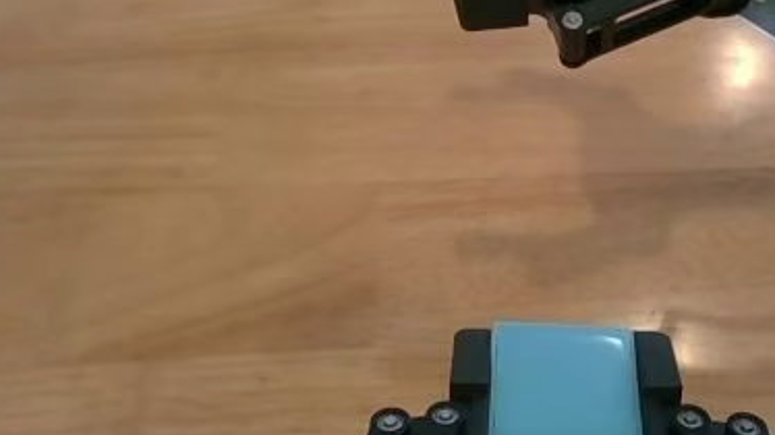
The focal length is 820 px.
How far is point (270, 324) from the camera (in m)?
0.28
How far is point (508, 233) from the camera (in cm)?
31.3
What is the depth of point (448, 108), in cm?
36.1
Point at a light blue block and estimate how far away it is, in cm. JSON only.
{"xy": [564, 415], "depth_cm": 15.1}
